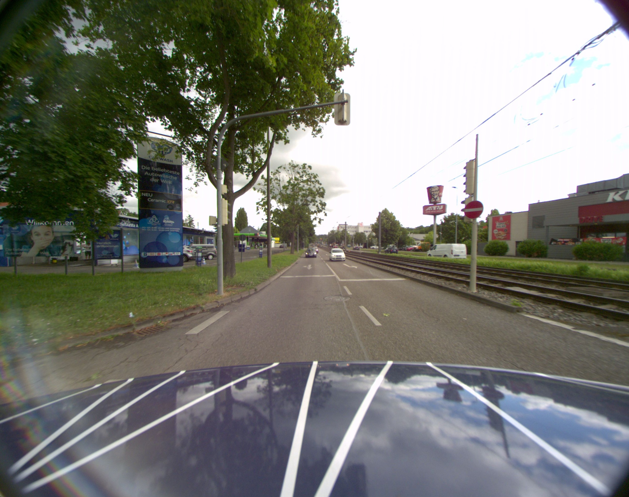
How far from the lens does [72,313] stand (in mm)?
5106

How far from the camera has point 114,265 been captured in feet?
59.2

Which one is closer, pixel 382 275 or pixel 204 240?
pixel 382 275

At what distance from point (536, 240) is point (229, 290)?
3514cm

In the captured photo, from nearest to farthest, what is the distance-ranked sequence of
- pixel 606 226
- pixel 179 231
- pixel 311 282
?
pixel 311 282
pixel 179 231
pixel 606 226

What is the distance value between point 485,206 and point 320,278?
8.09m

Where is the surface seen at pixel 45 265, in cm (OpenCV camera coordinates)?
(-2104, 116, 1723)

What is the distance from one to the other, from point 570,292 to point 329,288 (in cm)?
783

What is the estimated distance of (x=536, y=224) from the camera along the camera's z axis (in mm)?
31736

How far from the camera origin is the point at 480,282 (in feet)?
31.7

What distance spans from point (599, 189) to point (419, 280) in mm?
36171

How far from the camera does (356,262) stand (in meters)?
21.0

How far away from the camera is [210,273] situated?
1253 cm

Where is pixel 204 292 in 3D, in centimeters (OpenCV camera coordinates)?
(-385, 144, 764)

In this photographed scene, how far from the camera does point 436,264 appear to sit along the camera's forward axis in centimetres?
1705

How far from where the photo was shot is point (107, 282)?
9.72 m

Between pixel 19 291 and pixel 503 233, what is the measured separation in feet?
165

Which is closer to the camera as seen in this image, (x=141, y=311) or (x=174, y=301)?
(x=141, y=311)

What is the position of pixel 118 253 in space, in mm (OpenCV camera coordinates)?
(-10397, 123, 11636)

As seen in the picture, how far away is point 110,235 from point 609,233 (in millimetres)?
45988

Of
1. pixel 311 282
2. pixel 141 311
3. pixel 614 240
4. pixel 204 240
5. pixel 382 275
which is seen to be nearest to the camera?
pixel 141 311

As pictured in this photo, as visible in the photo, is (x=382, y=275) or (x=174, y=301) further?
(x=382, y=275)

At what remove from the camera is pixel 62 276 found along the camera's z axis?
11.0 m
